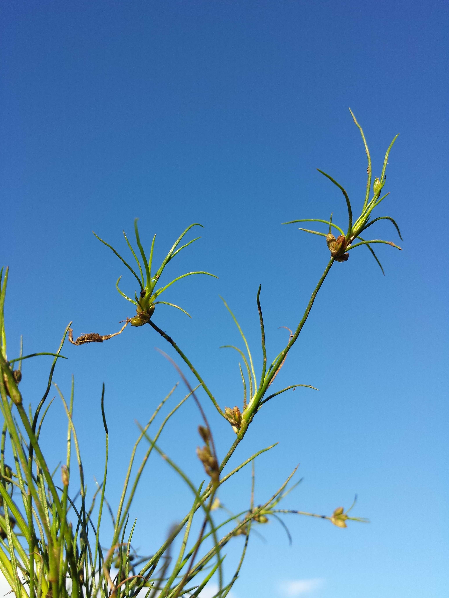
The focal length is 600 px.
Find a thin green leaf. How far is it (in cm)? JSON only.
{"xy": [261, 341], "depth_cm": 12.1}
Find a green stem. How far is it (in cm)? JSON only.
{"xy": [281, 357], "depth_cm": 11.8}
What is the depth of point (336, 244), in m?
0.131
